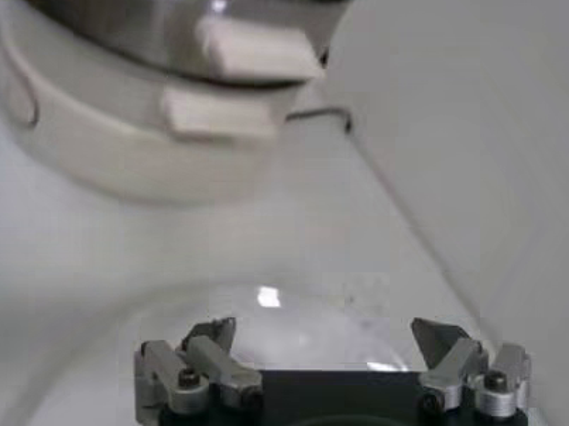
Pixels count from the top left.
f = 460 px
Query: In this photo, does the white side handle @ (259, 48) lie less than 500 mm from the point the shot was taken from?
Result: Yes
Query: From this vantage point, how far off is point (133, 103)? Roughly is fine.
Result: Approximately 359 mm
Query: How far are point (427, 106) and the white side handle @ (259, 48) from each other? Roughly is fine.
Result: Approximately 305 mm
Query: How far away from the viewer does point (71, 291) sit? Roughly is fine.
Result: Approximately 342 mm
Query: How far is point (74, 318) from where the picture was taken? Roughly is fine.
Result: Approximately 331 mm
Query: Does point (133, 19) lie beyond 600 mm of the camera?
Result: No
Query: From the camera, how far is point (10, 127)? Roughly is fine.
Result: Approximately 409 mm
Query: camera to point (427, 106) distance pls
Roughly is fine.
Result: Approximately 558 mm
